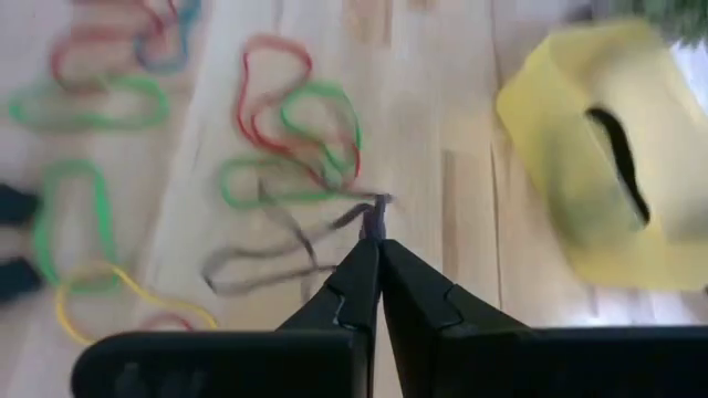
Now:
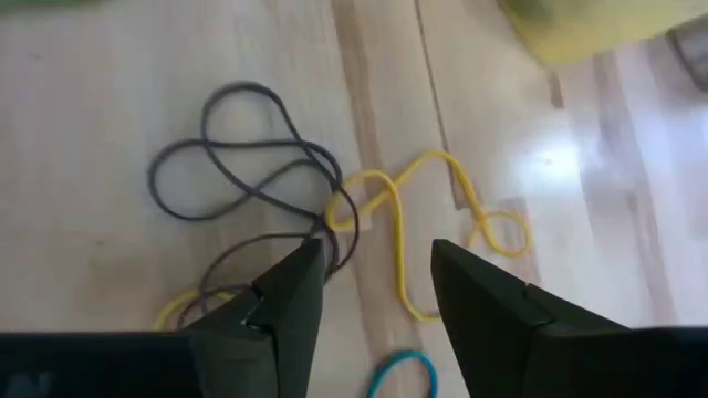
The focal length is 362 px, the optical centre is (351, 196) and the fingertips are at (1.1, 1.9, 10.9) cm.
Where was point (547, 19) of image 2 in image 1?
[584, 248]
